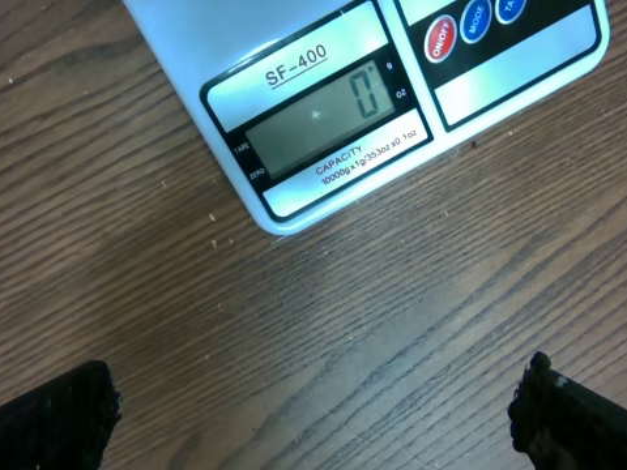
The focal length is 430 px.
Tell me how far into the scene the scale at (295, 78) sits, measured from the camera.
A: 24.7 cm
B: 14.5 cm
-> B
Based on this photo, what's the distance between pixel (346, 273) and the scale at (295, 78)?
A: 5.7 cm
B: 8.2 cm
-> B
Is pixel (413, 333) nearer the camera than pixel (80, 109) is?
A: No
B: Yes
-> A
